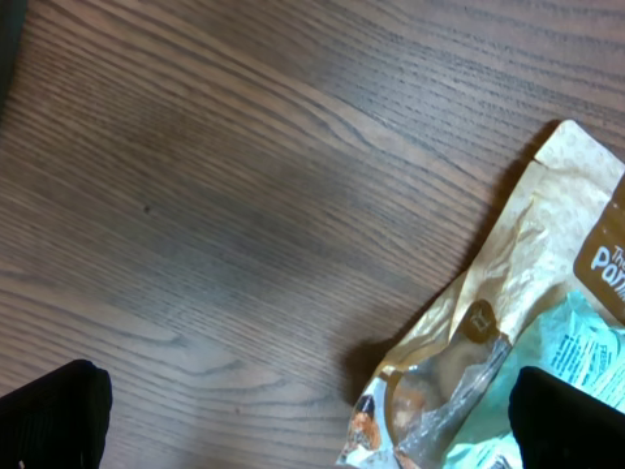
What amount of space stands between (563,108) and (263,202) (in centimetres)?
16.6

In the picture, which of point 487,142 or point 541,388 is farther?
point 487,142

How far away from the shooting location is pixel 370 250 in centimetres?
24.1

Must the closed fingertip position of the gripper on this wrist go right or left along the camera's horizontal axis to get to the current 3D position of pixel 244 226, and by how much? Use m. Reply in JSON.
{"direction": "left", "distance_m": 0.036}

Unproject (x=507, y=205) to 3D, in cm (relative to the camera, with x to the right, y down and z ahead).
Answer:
(10.3, -1.5, 22.4)

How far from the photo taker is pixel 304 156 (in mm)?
226

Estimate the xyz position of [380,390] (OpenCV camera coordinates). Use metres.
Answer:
(0.037, 0.085, 0.230)

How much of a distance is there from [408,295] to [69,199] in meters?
0.198

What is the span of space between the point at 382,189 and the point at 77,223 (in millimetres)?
170

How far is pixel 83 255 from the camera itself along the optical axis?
237mm

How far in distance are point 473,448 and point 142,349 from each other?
7.58 inches

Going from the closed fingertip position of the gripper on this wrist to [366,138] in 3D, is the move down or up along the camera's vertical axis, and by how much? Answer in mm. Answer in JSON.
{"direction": "up", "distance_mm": 84}

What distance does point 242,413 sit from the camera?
0.269 m

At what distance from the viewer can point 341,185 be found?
230 millimetres

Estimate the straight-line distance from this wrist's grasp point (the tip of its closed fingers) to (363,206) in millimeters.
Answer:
150

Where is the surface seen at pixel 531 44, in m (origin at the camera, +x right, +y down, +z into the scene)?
(0.111, -0.096, 0.214)

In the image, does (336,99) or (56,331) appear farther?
(56,331)

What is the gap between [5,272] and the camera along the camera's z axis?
9.42 inches

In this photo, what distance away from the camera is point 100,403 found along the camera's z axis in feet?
0.319

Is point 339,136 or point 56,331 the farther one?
point 56,331

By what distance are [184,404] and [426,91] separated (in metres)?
0.234

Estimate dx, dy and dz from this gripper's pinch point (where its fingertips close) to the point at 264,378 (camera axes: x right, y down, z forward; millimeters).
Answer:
(-27, 56, 167)

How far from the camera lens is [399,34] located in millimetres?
211

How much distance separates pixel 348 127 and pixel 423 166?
46 mm

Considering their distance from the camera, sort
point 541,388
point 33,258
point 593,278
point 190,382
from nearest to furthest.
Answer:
point 541,388
point 593,278
point 33,258
point 190,382

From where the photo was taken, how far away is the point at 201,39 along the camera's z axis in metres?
0.208

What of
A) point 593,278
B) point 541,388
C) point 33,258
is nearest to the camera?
point 541,388
